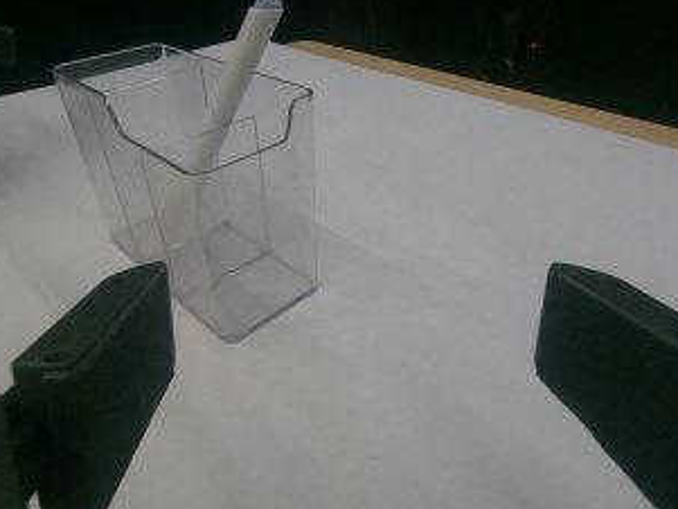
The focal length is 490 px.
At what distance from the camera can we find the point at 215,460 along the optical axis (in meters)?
0.174

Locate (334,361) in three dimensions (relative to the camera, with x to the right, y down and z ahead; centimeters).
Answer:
(-0.2, 4.7, 21.4)

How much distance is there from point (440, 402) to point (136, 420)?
0.485 ft

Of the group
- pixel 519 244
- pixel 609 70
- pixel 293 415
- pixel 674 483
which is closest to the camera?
pixel 674 483

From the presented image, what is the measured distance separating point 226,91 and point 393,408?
15.7cm

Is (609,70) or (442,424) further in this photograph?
(609,70)

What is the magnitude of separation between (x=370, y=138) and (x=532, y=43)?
2.033m

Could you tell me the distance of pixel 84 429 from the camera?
0.197 ft

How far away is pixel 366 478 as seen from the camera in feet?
0.562

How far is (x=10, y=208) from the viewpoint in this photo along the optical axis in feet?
1.033

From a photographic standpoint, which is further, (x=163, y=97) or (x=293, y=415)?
(x=163, y=97)

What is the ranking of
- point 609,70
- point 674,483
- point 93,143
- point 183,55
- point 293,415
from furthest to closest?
point 609,70 > point 183,55 > point 93,143 > point 293,415 > point 674,483

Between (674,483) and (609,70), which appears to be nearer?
(674,483)

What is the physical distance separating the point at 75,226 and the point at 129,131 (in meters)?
0.102

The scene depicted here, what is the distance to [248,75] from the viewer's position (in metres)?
0.216

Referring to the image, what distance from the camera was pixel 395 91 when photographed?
500 millimetres

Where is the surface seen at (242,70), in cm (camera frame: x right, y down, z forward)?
(-4.3, -8.1, 21.5)

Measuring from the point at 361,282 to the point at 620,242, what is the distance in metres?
0.154

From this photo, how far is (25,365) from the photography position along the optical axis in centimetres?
5.8

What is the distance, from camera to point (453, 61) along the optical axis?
1903 millimetres

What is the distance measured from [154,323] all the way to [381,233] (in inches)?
8.78

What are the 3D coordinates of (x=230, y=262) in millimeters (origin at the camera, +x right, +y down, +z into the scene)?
(-45, 3, 198)

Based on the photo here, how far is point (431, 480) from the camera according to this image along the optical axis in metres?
0.171
